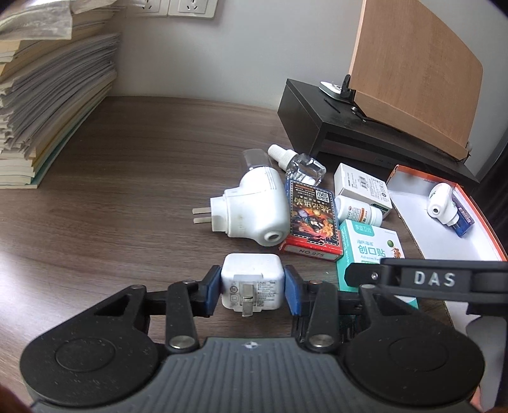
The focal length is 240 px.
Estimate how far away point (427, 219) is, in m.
0.32
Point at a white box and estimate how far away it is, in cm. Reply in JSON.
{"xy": [355, 184], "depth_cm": 27.8}
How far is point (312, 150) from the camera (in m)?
0.29
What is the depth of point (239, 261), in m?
0.14
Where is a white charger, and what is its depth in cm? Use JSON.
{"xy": [253, 280], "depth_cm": 12.7}
